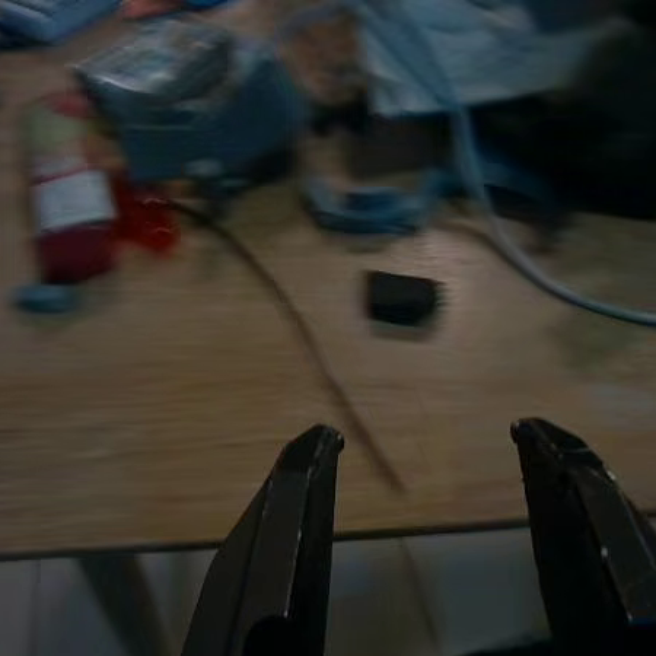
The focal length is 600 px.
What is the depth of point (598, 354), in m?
0.226
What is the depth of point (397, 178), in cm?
29.1
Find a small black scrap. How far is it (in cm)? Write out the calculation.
Pixel: (401, 298)
Endpoints: (363, 294), (440, 306)
Apparent size = √((440 - 363)² + (306 - 294)²) = 78 px
True size ≈ 3.1 cm
Depth = focal length · true size / apparent size = 600 · 3.1 / 78 = 23.8 cm
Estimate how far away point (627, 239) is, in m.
0.258
